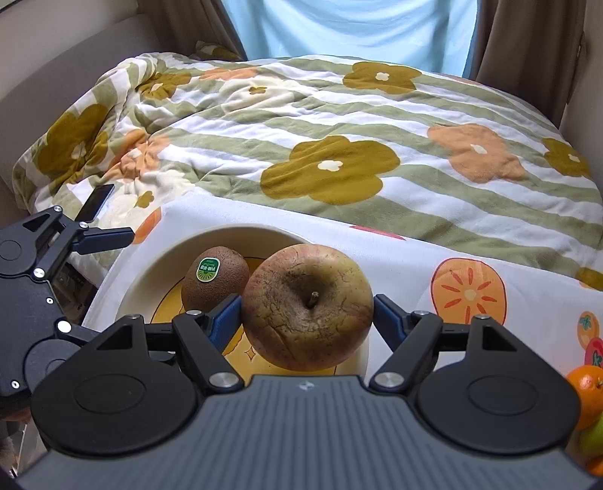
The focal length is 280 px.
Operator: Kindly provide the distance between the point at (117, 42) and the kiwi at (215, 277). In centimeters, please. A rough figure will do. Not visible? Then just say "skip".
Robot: 144
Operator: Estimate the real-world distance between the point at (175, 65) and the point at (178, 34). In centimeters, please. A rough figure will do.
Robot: 38
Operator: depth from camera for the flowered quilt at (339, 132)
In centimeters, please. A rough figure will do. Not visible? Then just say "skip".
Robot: 70
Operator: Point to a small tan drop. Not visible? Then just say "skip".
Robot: skip
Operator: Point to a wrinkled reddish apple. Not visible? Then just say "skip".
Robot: (307, 305)
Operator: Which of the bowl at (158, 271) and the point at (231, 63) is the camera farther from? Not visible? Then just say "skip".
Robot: point at (231, 63)
